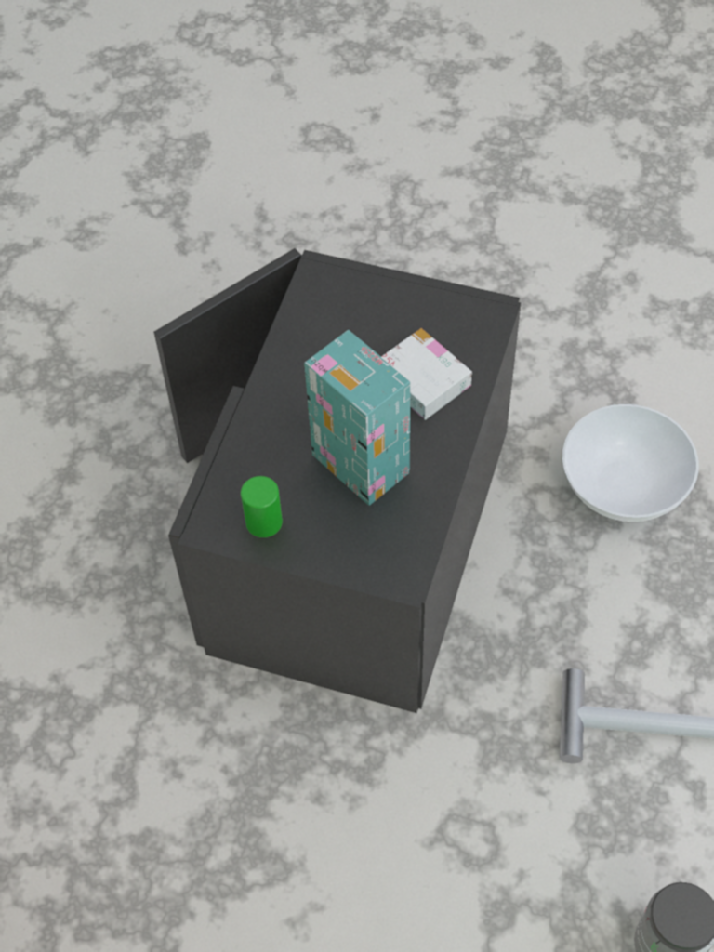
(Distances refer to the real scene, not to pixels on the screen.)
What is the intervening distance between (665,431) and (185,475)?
2.078ft

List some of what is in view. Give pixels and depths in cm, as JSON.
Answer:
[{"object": "box", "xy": [359, 416], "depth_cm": 148.7}, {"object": "hammer", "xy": [615, 720], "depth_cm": 174.4}]

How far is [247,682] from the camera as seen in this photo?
1806 millimetres

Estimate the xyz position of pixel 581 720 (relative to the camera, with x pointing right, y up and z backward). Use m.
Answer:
(0.264, -0.288, -1.746)

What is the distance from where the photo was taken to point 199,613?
172.9cm

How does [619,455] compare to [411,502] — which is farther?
[619,455]

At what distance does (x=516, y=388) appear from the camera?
6.672 ft

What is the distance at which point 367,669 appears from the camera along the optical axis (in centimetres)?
171.8

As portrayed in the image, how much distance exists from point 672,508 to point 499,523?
0.220 meters

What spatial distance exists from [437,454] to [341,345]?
201mm

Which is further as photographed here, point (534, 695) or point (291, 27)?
point (291, 27)

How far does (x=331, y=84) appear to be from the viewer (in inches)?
92.95

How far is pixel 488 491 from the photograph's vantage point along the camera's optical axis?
6.377 feet

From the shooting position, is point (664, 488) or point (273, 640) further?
point (664, 488)

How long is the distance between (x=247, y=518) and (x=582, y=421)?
0.553 meters

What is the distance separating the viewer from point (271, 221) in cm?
220.7

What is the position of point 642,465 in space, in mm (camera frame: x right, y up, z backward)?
(377, 14, -1956)

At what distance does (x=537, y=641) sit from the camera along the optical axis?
182.8 centimetres
